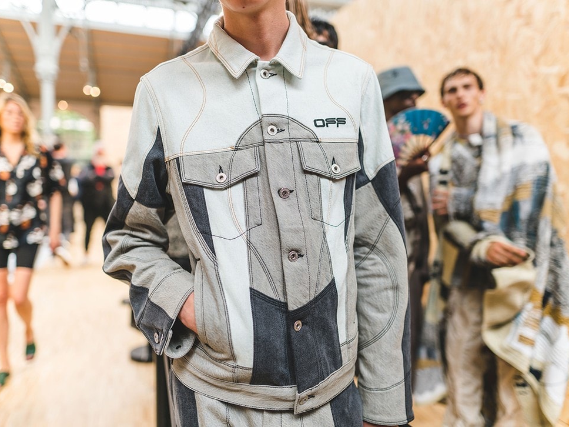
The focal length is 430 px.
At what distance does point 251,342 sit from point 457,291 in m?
1.81

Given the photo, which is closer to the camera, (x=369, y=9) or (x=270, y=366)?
(x=270, y=366)

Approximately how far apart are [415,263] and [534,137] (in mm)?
858

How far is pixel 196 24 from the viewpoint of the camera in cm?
944

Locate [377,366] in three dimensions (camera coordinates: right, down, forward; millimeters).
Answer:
(202, 333, 936)

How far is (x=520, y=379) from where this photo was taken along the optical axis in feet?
6.61

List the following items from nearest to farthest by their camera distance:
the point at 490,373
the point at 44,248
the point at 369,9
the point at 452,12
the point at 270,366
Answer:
the point at 270,366
the point at 490,373
the point at 452,12
the point at 369,9
the point at 44,248

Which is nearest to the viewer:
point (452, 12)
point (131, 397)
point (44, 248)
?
point (131, 397)

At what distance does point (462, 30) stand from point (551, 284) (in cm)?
222

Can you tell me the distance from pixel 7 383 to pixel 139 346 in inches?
38.5

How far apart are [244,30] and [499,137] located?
5.57ft

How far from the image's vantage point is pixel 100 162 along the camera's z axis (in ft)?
20.6

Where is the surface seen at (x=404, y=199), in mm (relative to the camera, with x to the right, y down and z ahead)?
(629, -76, 2260)

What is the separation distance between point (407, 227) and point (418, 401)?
962 millimetres

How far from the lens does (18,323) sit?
4092mm

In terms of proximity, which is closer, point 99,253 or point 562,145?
point 562,145

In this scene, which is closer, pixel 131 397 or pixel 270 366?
pixel 270 366

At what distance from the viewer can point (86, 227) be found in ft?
21.2

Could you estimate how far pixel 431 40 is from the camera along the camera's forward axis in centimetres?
378

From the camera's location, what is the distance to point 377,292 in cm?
94

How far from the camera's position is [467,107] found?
7.49 ft

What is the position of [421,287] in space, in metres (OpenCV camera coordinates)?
(0.79, 0.43, 2.48)

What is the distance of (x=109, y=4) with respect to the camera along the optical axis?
349 inches
